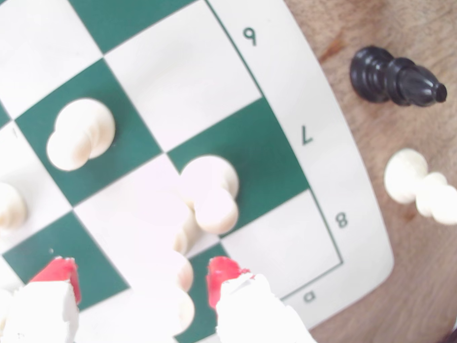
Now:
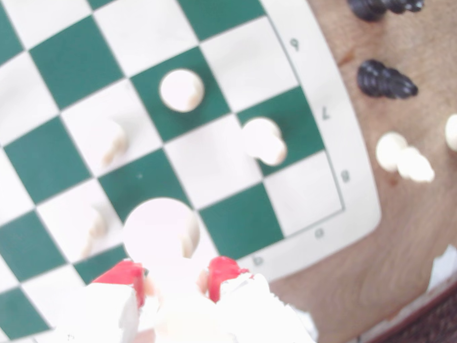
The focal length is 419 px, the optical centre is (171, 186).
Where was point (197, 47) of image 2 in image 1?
[101, 60]
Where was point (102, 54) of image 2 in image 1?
out of view
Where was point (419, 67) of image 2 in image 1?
[436, 51]
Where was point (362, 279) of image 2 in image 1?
[371, 337]
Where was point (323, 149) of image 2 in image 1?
[307, 187]
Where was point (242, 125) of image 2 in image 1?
[179, 168]
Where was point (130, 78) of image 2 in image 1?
[15, 120]
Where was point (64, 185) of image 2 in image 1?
out of view
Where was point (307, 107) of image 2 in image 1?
[277, 129]
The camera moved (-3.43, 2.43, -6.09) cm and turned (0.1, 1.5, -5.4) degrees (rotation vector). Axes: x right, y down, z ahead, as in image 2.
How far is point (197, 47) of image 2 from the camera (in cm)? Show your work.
Match in image 1: (101, 60)
Lens distortion: too large to triangulate
Estimated depth ~ 18.8 cm
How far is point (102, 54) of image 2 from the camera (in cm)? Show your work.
Match in image 1: out of view, so can't triangulate
Estimated depth ~ 18.8 cm
